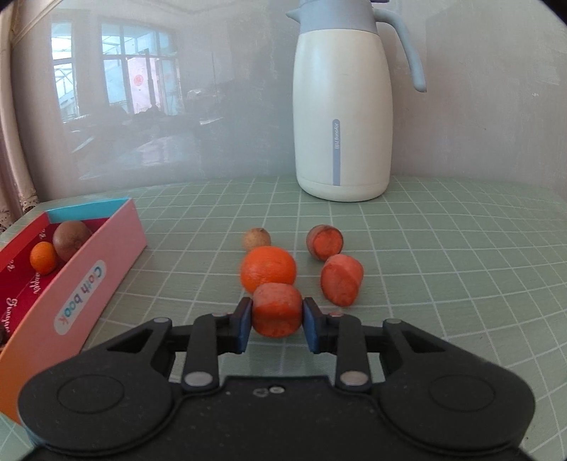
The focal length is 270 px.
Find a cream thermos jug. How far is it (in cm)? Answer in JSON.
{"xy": [343, 117], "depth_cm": 26.1}
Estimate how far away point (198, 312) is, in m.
0.188
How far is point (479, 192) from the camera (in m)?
0.319
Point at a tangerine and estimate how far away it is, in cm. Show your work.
Pixel: (266, 265)
Endpoints: (240, 273), (294, 261)
Size in pixels = √((294 - 240)² + (273 - 261)²) = 55 px
Real size ≈ 3.9 cm
Depth = focal length · real size / size in pixels = 270 · 3.9 / 55 = 19.1 cm
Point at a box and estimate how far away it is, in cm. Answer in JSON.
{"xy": [56, 309], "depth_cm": 13.2}
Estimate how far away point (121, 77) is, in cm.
37.2
